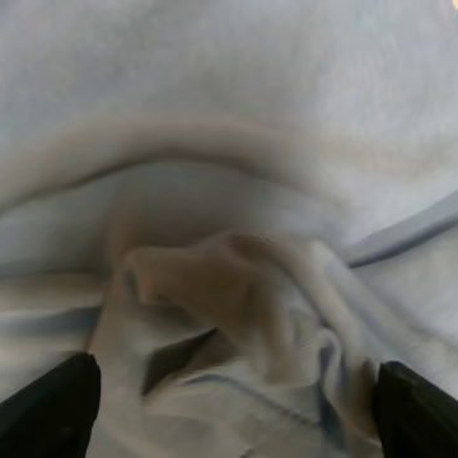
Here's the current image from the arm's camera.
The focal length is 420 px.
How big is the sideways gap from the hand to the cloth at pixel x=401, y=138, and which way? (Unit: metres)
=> right 0.052 metres
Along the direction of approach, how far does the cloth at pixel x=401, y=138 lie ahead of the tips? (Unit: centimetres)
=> 6.0 centimetres
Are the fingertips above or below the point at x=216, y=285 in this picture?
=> below
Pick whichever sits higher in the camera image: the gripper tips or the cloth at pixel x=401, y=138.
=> the cloth at pixel x=401, y=138
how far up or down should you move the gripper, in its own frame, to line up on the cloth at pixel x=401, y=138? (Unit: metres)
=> up 0.041 metres
